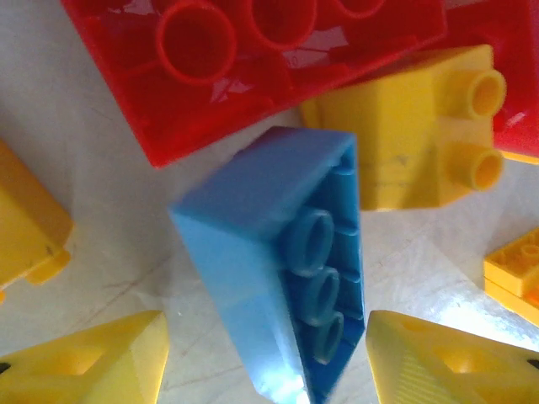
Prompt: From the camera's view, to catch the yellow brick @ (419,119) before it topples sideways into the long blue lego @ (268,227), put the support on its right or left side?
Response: Left.

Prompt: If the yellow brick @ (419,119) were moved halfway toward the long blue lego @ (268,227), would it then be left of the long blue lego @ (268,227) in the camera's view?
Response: No.

